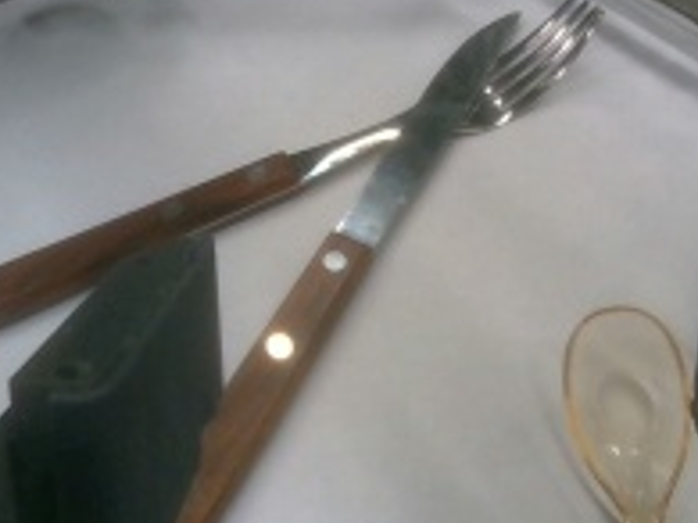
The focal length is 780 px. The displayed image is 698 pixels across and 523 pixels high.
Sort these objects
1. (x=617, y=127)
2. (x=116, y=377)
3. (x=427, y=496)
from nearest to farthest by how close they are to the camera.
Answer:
(x=116, y=377) < (x=427, y=496) < (x=617, y=127)

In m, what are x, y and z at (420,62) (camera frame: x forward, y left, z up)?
(0.259, -0.024, 0.067)

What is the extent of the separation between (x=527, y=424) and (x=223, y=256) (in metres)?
0.098

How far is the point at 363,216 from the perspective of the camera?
222 mm

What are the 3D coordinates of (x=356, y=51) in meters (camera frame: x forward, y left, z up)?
(0.268, -0.003, 0.073)

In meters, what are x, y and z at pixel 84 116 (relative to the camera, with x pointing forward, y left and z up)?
(0.274, 0.092, 0.051)

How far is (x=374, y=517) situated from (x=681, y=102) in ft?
0.496

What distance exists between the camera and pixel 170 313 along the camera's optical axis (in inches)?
3.29

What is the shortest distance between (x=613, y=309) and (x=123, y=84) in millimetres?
186

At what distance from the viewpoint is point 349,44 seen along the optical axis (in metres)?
0.271

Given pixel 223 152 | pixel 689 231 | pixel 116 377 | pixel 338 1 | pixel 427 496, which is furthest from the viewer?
pixel 338 1

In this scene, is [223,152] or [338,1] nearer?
[223,152]

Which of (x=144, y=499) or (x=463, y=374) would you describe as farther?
(x=463, y=374)

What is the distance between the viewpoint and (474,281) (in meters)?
0.206

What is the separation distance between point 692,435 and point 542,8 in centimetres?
15.6

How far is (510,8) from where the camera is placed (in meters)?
0.267

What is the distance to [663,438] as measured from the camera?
0.567 ft

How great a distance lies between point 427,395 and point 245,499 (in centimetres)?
4.9

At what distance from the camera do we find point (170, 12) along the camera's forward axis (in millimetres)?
300

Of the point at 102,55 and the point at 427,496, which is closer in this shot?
the point at 427,496

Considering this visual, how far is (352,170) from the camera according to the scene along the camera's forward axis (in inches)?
9.31

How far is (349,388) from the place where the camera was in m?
0.195

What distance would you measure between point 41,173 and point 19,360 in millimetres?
71
